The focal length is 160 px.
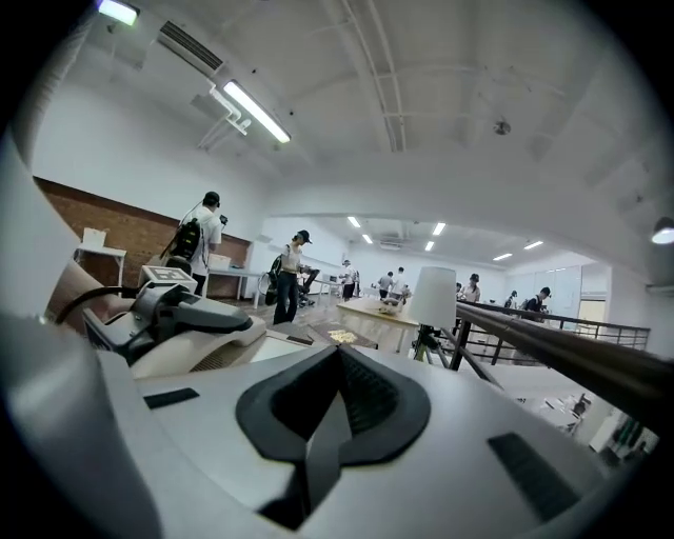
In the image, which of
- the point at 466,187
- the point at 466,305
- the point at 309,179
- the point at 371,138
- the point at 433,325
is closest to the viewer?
the point at 433,325

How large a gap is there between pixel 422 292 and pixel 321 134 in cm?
324.6

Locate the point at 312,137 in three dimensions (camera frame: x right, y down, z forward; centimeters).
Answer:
(-49.0, -246.3, 249.5)

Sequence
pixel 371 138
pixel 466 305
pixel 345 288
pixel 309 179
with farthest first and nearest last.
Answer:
pixel 345 288 → pixel 309 179 → pixel 371 138 → pixel 466 305

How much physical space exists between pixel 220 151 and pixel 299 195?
193.9cm

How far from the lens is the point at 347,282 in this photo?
496.6 cm

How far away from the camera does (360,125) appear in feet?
6.988

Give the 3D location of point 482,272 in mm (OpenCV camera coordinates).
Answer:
(5720, 217, 4956)

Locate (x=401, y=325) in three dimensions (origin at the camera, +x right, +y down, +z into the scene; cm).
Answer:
(58.1, 54.1, 133.5)

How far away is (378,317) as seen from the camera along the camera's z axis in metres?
1.431

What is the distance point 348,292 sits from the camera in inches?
200.00

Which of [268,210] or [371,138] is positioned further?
[268,210]

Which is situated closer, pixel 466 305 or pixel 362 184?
pixel 466 305

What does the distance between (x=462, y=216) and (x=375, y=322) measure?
2115 millimetres

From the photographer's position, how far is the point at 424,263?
17.380 ft

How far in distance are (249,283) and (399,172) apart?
13.103 feet

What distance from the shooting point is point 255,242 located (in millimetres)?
3548

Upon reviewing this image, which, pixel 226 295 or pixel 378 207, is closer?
pixel 378 207

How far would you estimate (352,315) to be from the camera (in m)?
1.535

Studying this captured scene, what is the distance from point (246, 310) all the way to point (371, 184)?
135.57 inches

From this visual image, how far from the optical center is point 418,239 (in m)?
5.237

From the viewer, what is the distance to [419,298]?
1.488 ft

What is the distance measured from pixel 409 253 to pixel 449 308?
18.547ft
